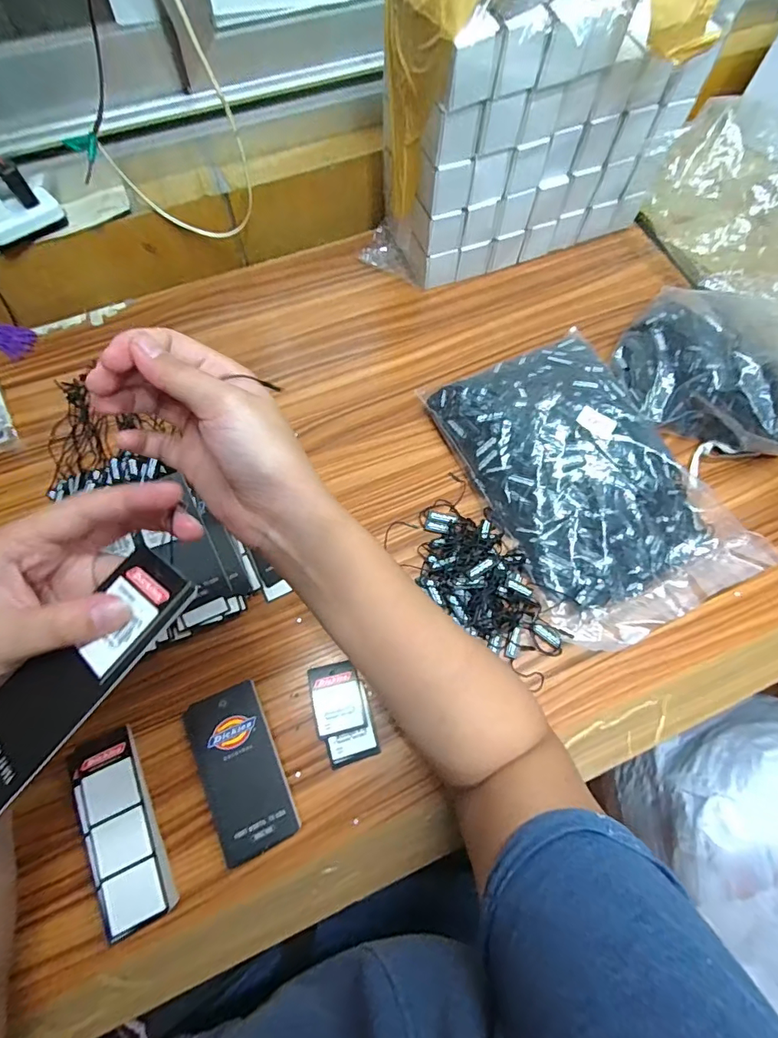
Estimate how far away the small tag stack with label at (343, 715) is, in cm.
36.8
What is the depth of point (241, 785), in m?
0.332
